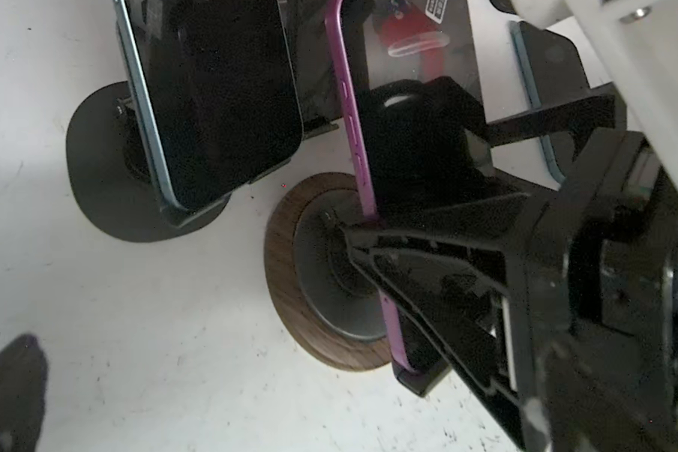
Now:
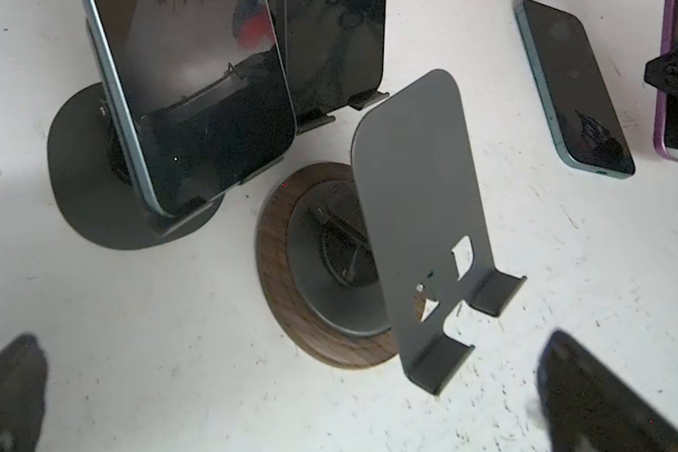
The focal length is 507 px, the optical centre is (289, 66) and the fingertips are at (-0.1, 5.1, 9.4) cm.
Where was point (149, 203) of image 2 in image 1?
[165, 195]
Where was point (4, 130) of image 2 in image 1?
[27, 123]
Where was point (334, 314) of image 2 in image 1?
[334, 315]
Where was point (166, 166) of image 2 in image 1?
[182, 161]
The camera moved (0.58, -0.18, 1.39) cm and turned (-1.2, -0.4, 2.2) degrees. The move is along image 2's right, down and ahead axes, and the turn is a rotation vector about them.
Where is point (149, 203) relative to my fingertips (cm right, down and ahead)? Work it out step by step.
In image 1: (165, 195)
Lens distortion: small
With the camera's turn undone = (165, 195) rotated by (1.2, 0.4, -2.2) degrees = (174, 188)
Shift in x = 174 − 149 = 25 px
Pixels from centre = 174 − 289 = -115 px
Depth = (focal length × move right − pixels from centre × move ahead) ÷ shift = (507 × 0.58 − (-115) × 1.39) ÷ 25 = (294.06 − (-159.85)) ÷ 25 = 453.91 ÷ 25 = 18.2 cm
Right of the camera ≈ -5.0 cm
Down from the camera ≈ 4.6 cm
From the fingertips = (right, down, depth) − fingertips = (-5.0, 4.6, 18.2) − (-0.1, 5.1, 9.4) = (-4.9, -0.5, 8.8) cm
Would the fingertips close on that exact spot? no
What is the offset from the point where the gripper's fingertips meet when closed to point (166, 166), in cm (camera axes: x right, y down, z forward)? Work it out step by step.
In image 1: (182, 161)
Lens distortion: small
With the camera's turn undone = (182, 161) rotated by (1.2, 0.4, -2.2) degrees = (190, 154)
Shift in x = 190 − 166 = 24 px
Pixels from centre = 190 − 289 = -99 px
Depth = (focal length × move right − pixels from centre × move ahead) ÷ shift = (507 × 0.58 − (-99) × 1.39) ÷ 24 = (294.06 − (-137.61)) ÷ 24 = 431.67 ÷ 24 = 18.0 cm
Right of the camera ≈ -4.3 cm
Down from the camera ≈ 3.3 cm
From the fingertips = (right, down, depth) − fingertips = (-4.3, 3.3, 18.0) − (-0.1, 5.1, 9.4) = (-4.2, -1.8, 8.6) cm
Would the fingertips close on that exact spot? no
